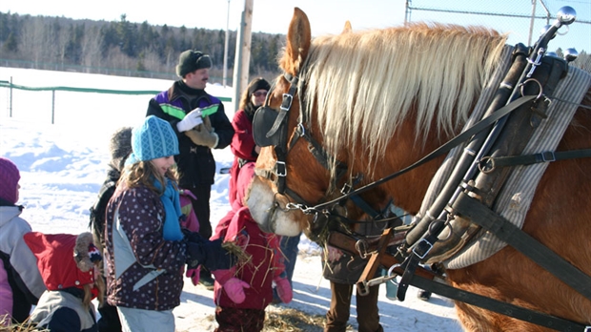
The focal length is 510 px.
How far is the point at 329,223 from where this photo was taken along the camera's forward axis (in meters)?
2.20

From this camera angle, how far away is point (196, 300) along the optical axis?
3.96 m

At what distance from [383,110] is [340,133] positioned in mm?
182

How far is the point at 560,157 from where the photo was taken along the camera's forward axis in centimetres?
144

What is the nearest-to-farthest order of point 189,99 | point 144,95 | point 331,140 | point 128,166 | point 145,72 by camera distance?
point 331,140
point 128,166
point 189,99
point 144,95
point 145,72

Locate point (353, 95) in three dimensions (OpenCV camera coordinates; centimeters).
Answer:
(20, -24, 174)

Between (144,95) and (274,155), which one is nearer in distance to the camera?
(274,155)

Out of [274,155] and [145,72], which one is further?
[145,72]

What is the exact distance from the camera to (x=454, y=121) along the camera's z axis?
164 centimetres

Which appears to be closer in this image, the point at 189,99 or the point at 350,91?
the point at 350,91

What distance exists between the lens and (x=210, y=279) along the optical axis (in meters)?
4.31

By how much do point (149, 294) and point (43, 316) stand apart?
56 centimetres

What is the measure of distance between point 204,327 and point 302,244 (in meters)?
2.05

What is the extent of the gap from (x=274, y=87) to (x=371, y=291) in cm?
155

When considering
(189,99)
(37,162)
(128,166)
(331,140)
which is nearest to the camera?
(331,140)

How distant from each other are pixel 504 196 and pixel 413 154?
33 cm

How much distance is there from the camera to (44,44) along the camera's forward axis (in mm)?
56375

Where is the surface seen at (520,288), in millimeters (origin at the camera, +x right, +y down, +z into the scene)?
(685, 372, 1540)

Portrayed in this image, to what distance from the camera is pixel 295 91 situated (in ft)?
6.19

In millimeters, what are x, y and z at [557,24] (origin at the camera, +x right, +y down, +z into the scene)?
(843, -456, 1632)

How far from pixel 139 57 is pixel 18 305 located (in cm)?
5513

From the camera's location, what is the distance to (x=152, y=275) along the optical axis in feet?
8.36

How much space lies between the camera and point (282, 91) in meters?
1.95
